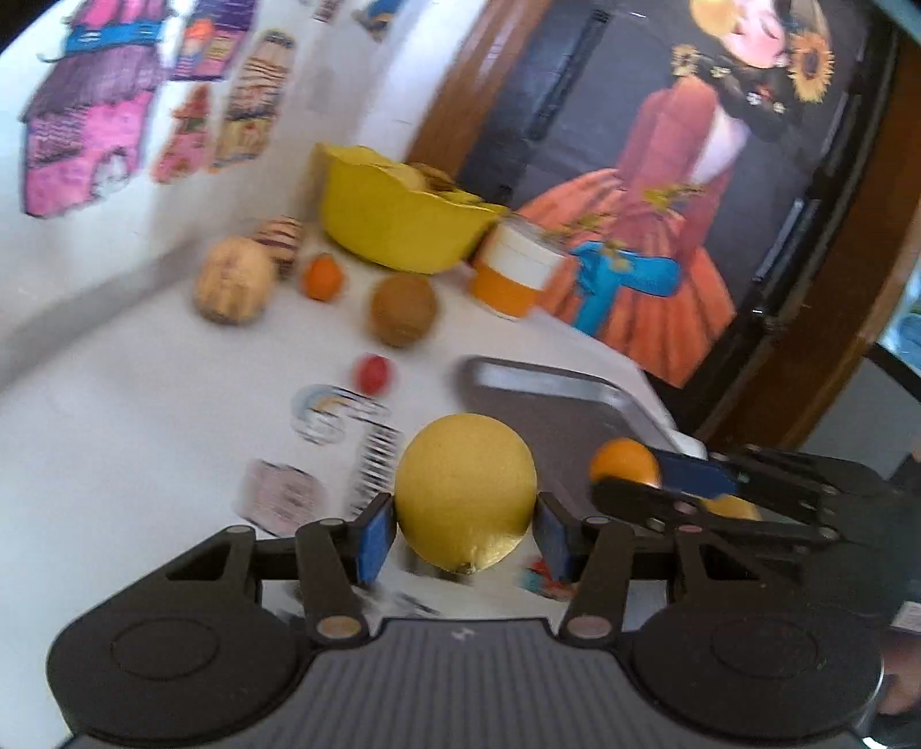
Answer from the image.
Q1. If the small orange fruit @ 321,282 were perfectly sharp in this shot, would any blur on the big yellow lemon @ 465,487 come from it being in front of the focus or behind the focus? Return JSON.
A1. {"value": "in front of the focus"}

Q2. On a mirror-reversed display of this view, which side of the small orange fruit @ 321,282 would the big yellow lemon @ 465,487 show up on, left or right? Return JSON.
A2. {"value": "left"}

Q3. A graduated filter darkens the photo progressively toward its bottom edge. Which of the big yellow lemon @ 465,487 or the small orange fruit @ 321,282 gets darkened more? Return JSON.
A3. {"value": "the big yellow lemon"}

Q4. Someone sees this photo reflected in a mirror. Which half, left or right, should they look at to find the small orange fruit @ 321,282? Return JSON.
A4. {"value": "right"}

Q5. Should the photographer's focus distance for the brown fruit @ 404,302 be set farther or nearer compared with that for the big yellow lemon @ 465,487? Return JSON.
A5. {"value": "farther"}

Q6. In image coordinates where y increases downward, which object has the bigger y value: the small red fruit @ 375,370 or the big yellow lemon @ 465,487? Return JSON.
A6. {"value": "the big yellow lemon"}

